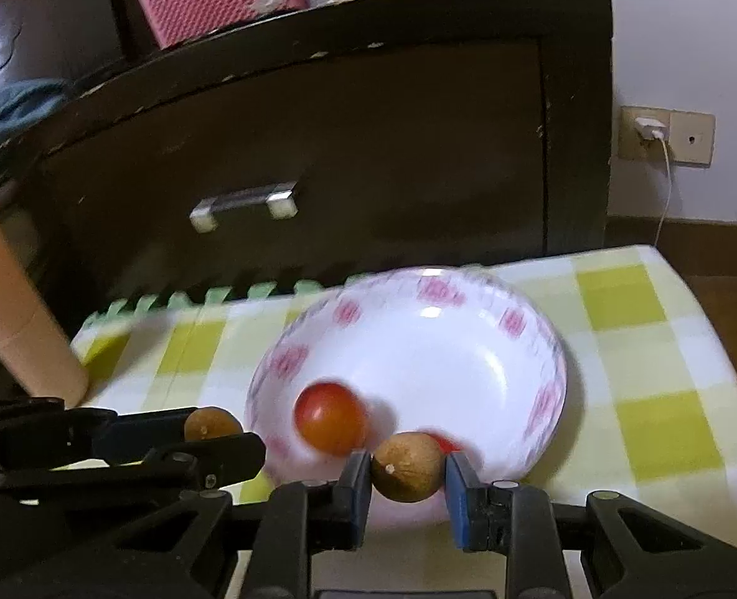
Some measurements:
[INFO] the bowl @ [450, 357] depth estimate: 11.4 inches
[INFO] distance camera to the point at [312, 157]: 13.1 inches
[INFO] line length the bowl @ [450, 357] to the point at [173, 108]: 11.1 inches
[INFO] 3D dist the point at [279, 217] to the point at [348, 266]: 2.8 inches
[INFO] nearer item, the point at [348, 266] vs the point at [173, 108]: The point at [173, 108]
[INFO] estimated 3D distance, the point at [312, 157] to the point at [680, 386]: 11.6 inches
[INFO] measured distance the point at [103, 93] to the point at [678, 249]: 34.4 inches
